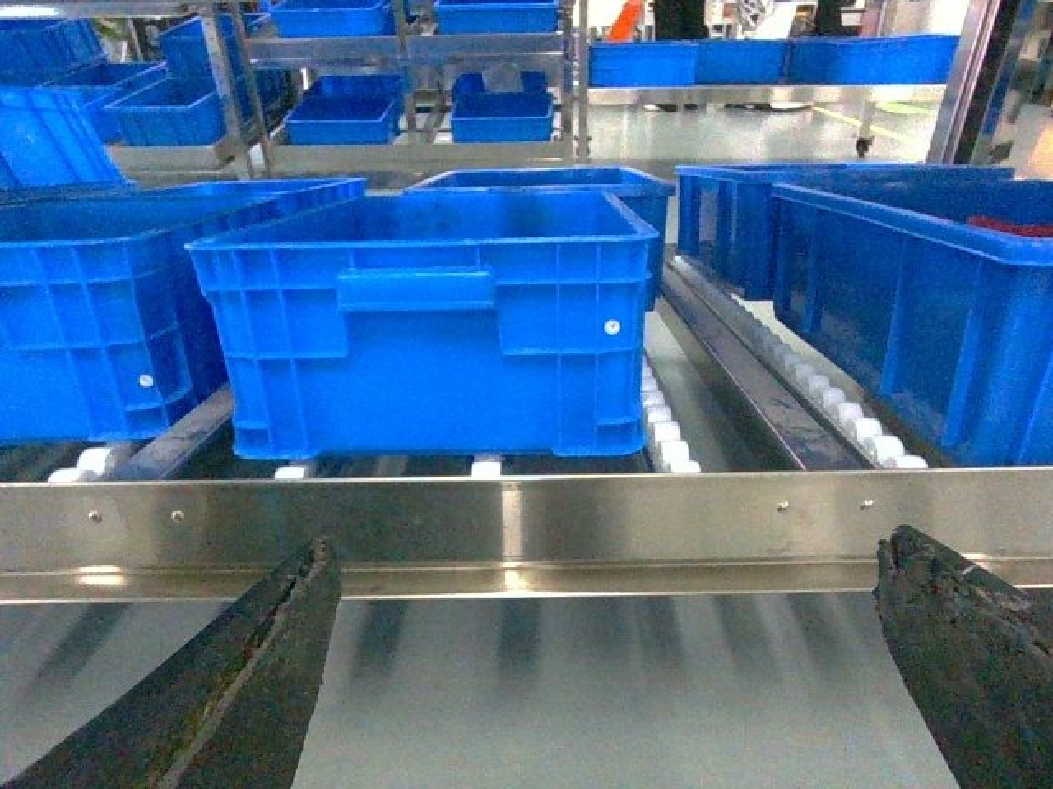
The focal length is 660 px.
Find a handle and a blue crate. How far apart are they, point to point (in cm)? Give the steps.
Handle: at (364, 288), depth ≈ 42.6 cm
Blue crate: at (451, 321), depth ≈ 44.7 cm
Offset across the image ≈ 5.7 cm
Depth offset = 44.7 − 42.6 = 2.1 cm
Distance = √(offset across the image² + depth offset²) = √(5.7² + 2.1²) = 6.1 cm
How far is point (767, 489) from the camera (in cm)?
44.4
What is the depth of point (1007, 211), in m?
0.814
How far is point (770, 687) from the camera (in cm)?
70.5
